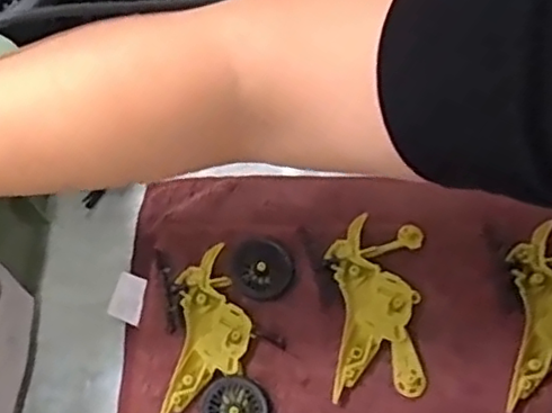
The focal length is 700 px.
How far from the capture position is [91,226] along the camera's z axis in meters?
0.45

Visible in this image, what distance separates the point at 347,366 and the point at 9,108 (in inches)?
9.12

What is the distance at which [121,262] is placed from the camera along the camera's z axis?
1.461ft

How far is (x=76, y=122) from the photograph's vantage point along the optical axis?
0.946 ft

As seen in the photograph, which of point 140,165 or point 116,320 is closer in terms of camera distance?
point 140,165

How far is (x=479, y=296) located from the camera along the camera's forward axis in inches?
16.56

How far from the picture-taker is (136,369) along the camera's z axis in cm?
41.4

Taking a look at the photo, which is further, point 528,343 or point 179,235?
point 179,235

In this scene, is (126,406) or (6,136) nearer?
(6,136)

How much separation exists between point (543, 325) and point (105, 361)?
250 mm

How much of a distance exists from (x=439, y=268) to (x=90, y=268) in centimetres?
21.6

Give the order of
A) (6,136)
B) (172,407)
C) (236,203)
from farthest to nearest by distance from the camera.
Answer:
(236,203), (172,407), (6,136)

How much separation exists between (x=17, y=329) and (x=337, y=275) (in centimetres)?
18.9

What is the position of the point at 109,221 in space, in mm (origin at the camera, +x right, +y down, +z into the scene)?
(-110, 10, 453)

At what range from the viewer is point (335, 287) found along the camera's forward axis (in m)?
0.42

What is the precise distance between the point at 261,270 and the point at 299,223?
0.133ft

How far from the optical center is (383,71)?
25.5 centimetres

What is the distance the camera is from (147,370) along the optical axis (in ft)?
1.35

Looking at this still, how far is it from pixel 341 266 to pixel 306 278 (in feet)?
0.07

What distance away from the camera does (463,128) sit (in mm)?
251

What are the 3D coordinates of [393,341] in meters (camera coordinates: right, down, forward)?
(0.064, 0.075, 0.405)

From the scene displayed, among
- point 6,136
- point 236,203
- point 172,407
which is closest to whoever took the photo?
point 6,136

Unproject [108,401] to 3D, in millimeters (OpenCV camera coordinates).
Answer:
(-99, 115, 411)
